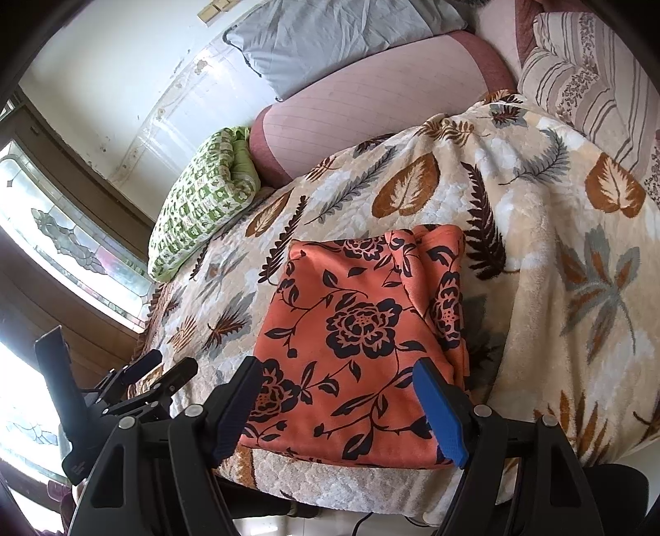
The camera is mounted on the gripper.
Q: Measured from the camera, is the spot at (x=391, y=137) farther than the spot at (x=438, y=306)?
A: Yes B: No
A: A: Yes
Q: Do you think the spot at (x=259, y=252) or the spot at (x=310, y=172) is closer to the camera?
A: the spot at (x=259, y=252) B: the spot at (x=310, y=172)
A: A: the spot at (x=259, y=252)
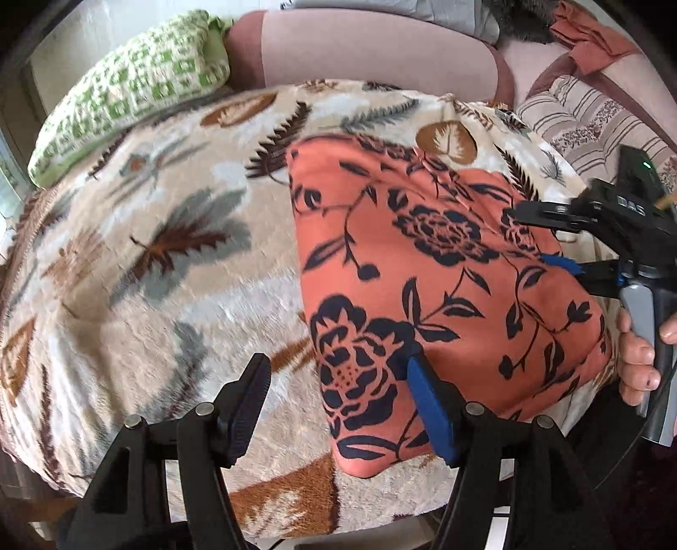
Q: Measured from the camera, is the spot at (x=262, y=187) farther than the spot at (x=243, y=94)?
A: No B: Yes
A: A: No
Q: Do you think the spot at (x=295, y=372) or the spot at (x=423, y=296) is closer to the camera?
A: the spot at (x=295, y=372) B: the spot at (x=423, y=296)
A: B: the spot at (x=423, y=296)
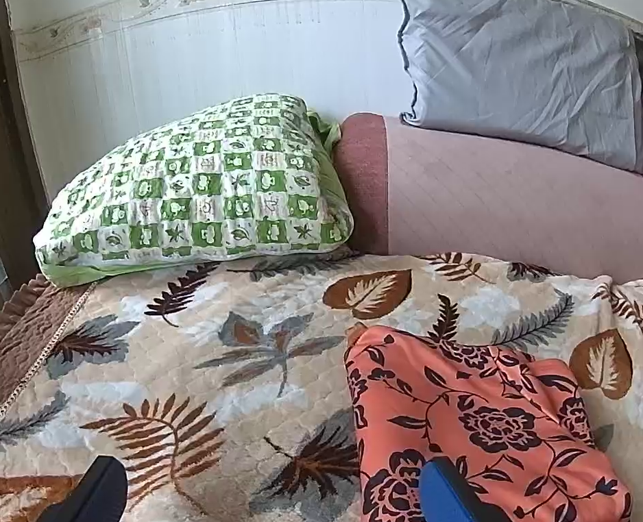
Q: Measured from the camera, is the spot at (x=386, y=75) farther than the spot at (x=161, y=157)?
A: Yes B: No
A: A: Yes
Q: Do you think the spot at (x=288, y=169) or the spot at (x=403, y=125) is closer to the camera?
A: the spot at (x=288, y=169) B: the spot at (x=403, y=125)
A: A: the spot at (x=288, y=169)
